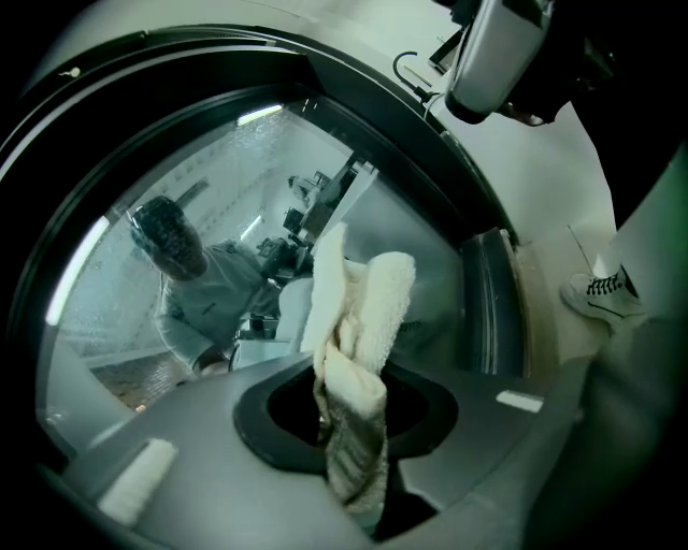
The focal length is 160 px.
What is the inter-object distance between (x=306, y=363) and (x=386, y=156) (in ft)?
1.73

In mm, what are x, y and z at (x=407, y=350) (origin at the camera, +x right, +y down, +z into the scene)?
(266, 328, 621)

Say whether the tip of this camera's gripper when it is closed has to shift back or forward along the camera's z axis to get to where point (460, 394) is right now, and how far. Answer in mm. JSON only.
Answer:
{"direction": "back", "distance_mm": 63}

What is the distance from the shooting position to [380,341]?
0.09 metres

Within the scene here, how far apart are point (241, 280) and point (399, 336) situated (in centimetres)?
69.6

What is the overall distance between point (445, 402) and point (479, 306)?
477 mm

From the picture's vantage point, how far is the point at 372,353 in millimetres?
82

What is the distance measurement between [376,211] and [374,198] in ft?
0.18

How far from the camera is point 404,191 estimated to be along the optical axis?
48.2cm

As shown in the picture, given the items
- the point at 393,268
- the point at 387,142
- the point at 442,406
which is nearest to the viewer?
the point at 442,406

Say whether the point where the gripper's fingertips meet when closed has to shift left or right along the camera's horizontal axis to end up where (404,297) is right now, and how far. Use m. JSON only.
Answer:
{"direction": "right", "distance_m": 0.028}

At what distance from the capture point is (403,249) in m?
0.71

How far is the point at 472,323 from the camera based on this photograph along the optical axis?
374 millimetres

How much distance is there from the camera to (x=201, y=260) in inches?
17.40

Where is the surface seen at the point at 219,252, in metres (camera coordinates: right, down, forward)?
(-0.463, -0.075, 0.514)

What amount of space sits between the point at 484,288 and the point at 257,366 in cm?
55.3

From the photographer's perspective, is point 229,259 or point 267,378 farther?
point 229,259

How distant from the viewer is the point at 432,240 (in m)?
0.60

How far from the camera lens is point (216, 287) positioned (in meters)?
0.46

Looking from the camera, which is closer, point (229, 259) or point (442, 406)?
point (442, 406)

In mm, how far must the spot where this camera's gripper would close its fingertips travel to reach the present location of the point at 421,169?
516

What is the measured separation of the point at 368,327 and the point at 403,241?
646mm

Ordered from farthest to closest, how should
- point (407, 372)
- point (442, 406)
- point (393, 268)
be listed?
point (393, 268) → point (407, 372) → point (442, 406)

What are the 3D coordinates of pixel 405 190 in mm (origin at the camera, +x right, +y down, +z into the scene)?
(198, -269, 477)

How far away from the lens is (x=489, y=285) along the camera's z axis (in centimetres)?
37.8

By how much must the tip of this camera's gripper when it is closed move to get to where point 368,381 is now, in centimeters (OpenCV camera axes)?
(0.4, 0.2, -3.7)

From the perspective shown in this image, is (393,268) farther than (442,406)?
Yes
